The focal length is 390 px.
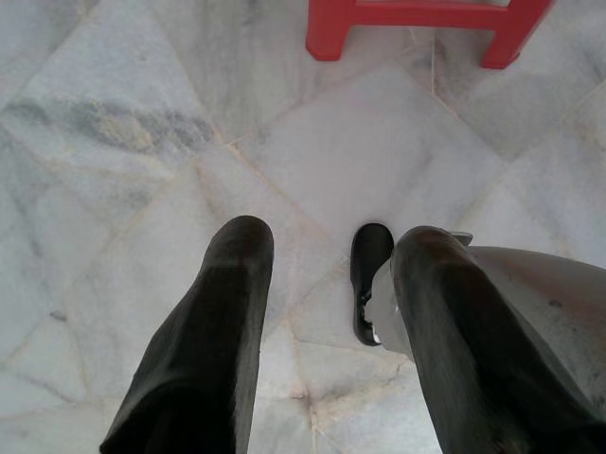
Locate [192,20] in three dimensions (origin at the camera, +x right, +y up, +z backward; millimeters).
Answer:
(-201, 370, -676)

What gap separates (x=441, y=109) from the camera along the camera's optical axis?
2.116 ft

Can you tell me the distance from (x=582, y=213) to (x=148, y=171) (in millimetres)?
747

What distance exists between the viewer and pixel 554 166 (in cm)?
63.7

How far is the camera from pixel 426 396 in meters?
0.083

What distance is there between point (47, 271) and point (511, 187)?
0.833 m

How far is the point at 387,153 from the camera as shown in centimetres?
64.9

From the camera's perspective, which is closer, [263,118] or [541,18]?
[541,18]

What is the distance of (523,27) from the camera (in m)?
0.533

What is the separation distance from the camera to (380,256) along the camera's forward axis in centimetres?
61.2

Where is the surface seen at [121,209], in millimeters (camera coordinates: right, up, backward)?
(-329, 34, -684)

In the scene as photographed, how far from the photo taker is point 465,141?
0.643 meters

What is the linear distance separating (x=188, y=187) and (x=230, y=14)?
1.029 feet

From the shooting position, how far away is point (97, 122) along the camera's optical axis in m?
0.690

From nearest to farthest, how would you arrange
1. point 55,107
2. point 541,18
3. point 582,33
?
point 541,18
point 582,33
point 55,107

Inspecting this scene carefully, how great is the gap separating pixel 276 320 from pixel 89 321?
1.126 feet

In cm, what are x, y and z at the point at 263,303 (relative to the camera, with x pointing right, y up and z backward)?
(-1.1, -1.9, -9.7)

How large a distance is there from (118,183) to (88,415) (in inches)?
16.75

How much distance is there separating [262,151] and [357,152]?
162 millimetres

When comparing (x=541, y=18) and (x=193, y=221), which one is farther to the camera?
(x=193, y=221)

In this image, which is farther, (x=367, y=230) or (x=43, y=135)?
(x=43, y=135)

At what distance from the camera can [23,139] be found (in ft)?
2.308

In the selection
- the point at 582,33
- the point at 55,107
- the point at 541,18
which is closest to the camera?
the point at 541,18
